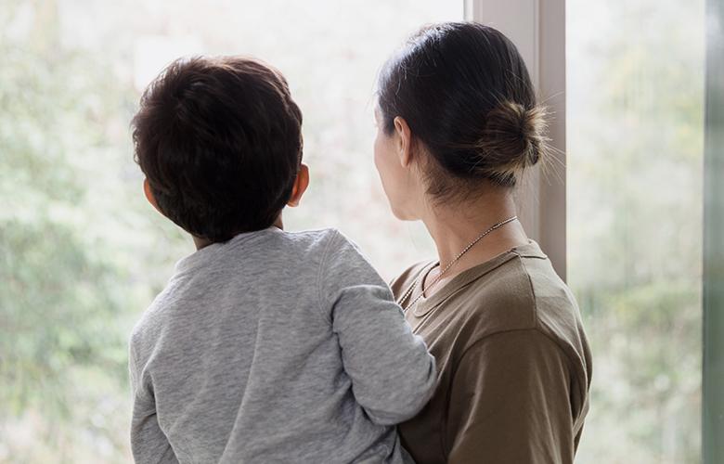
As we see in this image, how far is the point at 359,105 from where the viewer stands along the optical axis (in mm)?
1595

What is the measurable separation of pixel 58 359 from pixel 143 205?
1.06 feet

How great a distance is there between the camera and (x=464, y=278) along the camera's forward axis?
1271 mm

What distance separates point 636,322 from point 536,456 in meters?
0.56

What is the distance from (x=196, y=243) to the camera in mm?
1175

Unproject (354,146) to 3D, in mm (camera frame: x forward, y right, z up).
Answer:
(1599, -15, 167)

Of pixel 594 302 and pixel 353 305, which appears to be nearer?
pixel 353 305

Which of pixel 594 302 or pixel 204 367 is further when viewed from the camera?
pixel 594 302

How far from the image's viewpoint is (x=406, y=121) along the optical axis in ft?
4.26

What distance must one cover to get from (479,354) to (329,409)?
0.73ft

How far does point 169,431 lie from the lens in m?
1.13

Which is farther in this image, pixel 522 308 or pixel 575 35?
pixel 575 35

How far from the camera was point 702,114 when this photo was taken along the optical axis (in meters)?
1.53

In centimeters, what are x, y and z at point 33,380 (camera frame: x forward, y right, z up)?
(152, -61, -27)

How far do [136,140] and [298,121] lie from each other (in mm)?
218

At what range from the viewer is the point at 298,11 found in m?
1.54

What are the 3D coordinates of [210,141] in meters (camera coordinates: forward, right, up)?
(1.05, -0.19, 0.12)

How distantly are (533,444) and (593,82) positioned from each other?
0.73 metres

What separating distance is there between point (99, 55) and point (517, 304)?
88 cm

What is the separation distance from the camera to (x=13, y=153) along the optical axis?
1.49 metres

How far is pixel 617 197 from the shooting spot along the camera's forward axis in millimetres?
1548
